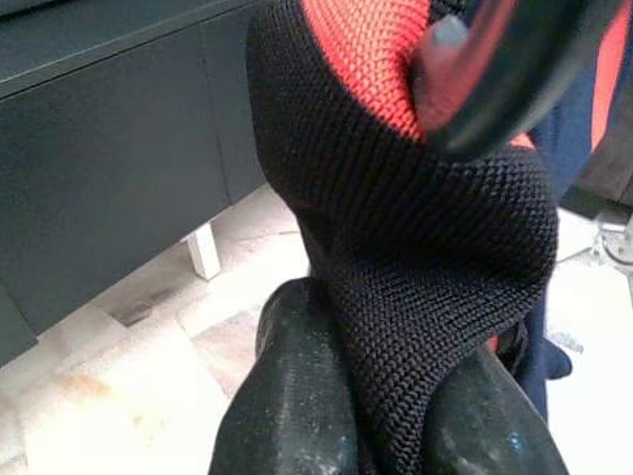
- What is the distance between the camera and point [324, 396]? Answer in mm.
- That's 58 millimeters.
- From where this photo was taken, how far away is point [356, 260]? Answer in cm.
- Its depth is about 6.8 centimeters.
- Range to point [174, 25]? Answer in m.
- Looks like 0.678 meters.
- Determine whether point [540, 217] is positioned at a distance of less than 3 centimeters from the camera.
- no
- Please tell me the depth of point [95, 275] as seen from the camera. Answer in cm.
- I'd estimate 73.4 centimeters.
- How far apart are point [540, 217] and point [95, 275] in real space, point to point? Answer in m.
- Best guess: 0.753 meters.
